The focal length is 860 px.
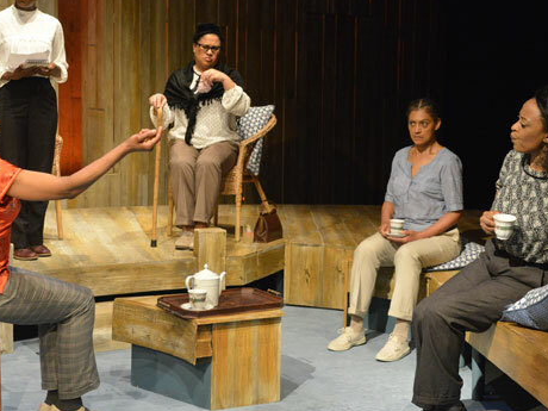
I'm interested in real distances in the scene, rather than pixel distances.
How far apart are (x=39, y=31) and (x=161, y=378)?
1962 mm

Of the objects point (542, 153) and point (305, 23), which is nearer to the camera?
point (542, 153)

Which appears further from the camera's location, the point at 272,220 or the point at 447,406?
the point at 272,220

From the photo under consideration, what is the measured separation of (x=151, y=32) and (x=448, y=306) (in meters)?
4.16

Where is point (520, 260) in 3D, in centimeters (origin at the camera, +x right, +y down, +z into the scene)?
(96, 21, 335)

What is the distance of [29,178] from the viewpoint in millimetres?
2849

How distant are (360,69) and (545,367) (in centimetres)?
474

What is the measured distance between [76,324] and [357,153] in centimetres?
456

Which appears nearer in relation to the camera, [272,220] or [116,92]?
[272,220]

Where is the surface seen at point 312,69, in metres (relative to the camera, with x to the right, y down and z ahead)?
(0.32, -1.14, 7.20)

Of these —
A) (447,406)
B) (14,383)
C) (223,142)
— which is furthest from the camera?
(223,142)

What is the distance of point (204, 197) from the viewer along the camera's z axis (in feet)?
15.9

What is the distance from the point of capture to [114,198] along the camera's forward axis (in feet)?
22.0

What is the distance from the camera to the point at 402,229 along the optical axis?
166 inches

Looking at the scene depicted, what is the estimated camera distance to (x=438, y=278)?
4.26 meters

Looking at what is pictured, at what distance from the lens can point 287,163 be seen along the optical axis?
23.8 ft

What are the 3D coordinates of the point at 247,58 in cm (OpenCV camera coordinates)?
(-22, -120, 704)

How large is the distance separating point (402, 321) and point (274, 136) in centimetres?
316

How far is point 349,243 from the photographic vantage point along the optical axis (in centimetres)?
532

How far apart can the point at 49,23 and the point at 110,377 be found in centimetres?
188

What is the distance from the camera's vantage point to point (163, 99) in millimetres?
4675

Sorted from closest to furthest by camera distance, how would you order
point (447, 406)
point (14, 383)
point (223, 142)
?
1. point (447, 406)
2. point (14, 383)
3. point (223, 142)

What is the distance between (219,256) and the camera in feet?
14.1
